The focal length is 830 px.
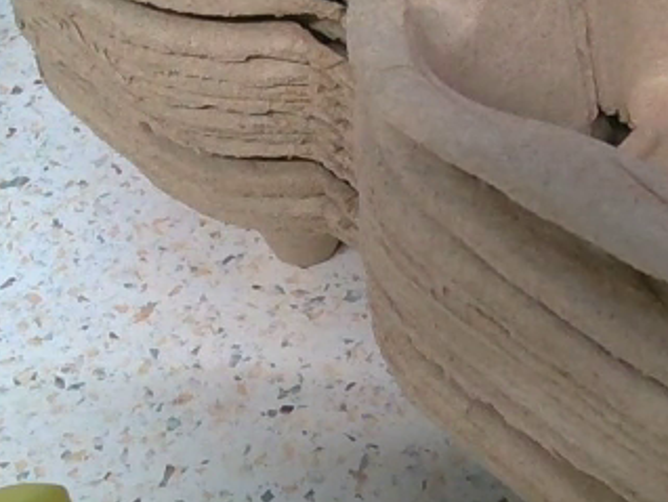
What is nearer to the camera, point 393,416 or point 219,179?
point 219,179

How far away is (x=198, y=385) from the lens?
0.640 feet

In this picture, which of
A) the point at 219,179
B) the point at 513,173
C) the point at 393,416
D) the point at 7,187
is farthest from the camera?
the point at 7,187

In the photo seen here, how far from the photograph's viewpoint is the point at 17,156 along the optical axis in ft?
0.80

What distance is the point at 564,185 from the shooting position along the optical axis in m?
0.09

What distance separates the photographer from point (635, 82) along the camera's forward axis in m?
0.15

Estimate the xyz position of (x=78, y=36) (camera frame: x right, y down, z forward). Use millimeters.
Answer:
(-46, -39, 158)

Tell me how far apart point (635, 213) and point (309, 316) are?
13.1 centimetres

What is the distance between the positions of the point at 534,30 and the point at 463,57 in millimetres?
17

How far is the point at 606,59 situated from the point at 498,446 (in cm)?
7.2

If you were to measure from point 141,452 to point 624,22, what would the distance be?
13.3cm

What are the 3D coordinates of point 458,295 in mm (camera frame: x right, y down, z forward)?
(16, 6, 104)

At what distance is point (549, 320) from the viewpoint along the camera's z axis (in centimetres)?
9.4

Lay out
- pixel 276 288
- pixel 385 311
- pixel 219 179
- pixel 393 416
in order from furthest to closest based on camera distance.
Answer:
pixel 276 288 > pixel 393 416 > pixel 219 179 > pixel 385 311

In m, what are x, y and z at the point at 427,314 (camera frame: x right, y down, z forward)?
(0.013, 0.009, 0.113)

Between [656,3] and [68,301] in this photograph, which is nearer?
[656,3]

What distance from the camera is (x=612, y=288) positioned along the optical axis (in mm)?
87

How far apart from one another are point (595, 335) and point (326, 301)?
122 mm

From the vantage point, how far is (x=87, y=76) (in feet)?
0.54

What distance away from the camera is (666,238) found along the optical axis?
0.257 ft

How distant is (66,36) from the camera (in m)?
0.16

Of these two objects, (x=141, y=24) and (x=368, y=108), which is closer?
(x=368, y=108)
